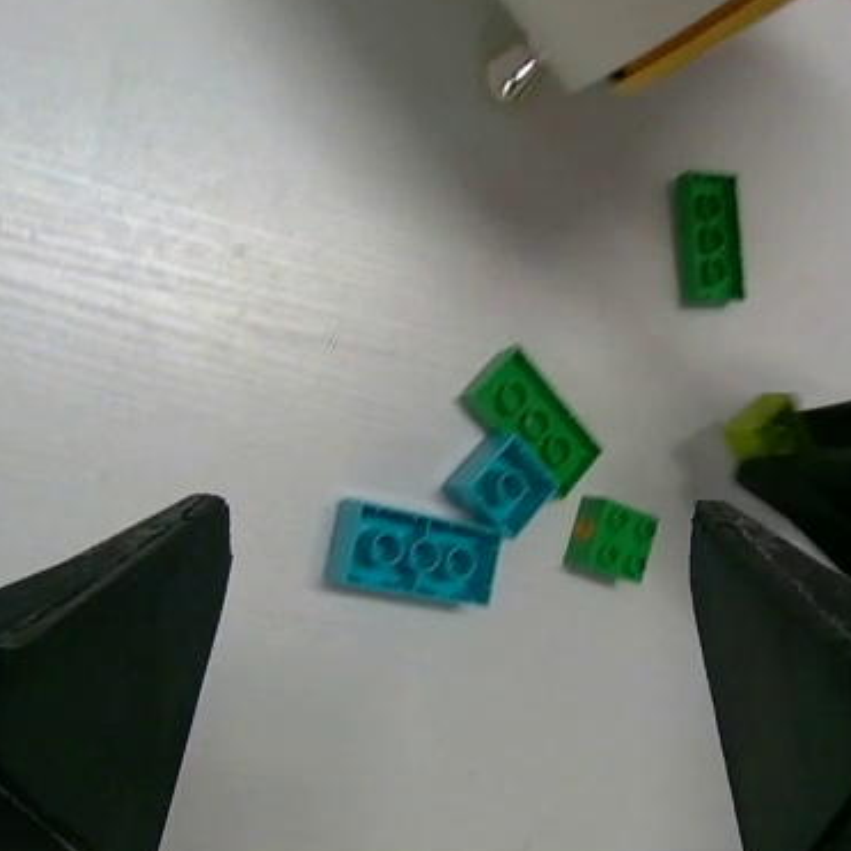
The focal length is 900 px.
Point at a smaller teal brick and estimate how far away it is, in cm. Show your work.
Location: (501, 482)
Endpoints: (471, 454), (533, 516)
Size in pixels = √((533 - 471)² + (516 - 454)²) = 88 px
Actual size ≈ 3.7 cm
Distance from the camera = focal length × actual size / size in pixels = 900 × 3.7 / 88 = 37.8 cm
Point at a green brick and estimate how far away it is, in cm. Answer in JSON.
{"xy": [512, 397], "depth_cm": 38.8}
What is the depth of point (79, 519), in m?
0.311
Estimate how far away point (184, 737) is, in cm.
13.0
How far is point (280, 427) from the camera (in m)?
0.346
